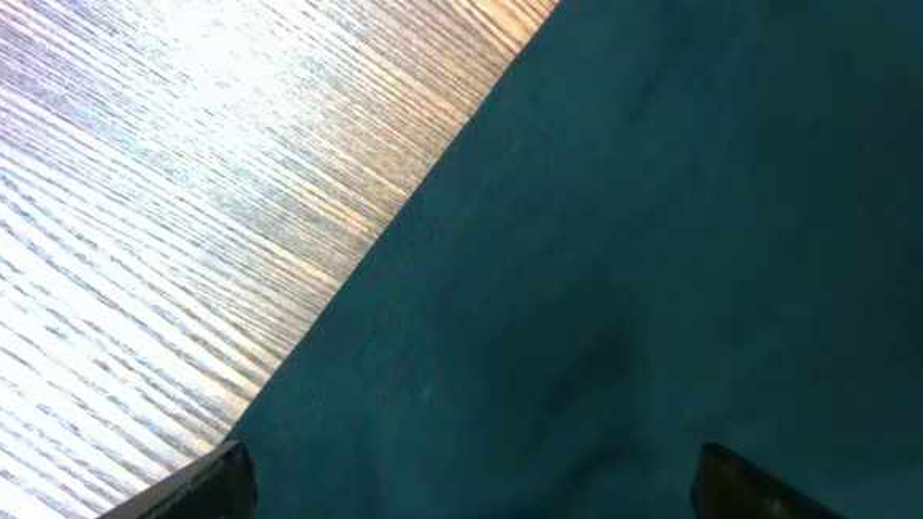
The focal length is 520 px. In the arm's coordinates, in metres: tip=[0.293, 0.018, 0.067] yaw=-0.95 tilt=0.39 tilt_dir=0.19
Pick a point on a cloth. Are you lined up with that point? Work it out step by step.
Cloth: pixel (670, 272)
Spot straight below the gripper: (436, 363)
Gap right in the picture ≈ 0.080 m
Gap up in the picture ≈ 0.030 m
Picture right, in the arm's axes = (cos(yaw), sin(yaw)) = (cos(-0.95), sin(-0.95)) = (0.582, -0.813)
Picture up, in the arm's axes = (-sin(yaw), cos(yaw)) = (0.813, 0.582)
Move = gap right × picture right + gap up × picture up = 0.080 × (0.582, -0.813) + 0.030 × (0.813, 0.582) = (0.071, -0.048) m
Target = tip + move = (0.293, 0.018) + (0.071, -0.048) = (0.364, -0.030) m
Distance to move = √(0.071² + (-0.048)²) = 0.086 m
Lined up (within 0.02 m)? 0.086 ≥ 0.02, so no
